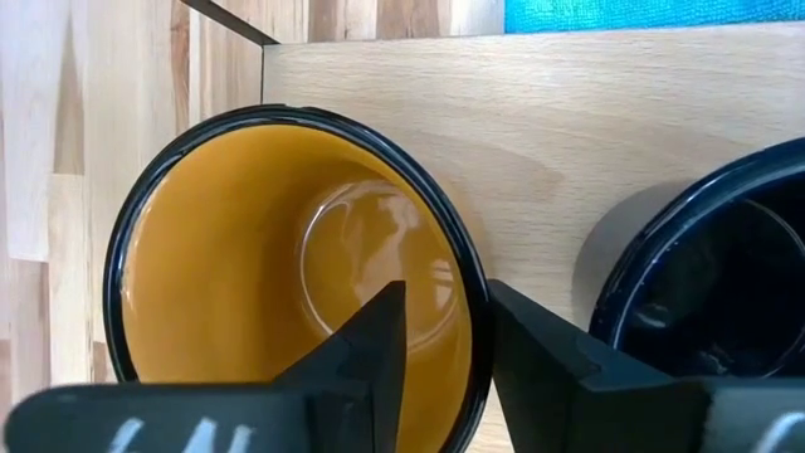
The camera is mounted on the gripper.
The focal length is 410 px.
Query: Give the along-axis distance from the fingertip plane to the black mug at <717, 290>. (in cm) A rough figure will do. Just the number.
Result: 5
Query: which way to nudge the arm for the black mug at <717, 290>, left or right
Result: right
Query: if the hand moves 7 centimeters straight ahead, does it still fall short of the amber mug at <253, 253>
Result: no
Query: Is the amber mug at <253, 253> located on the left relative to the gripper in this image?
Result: yes
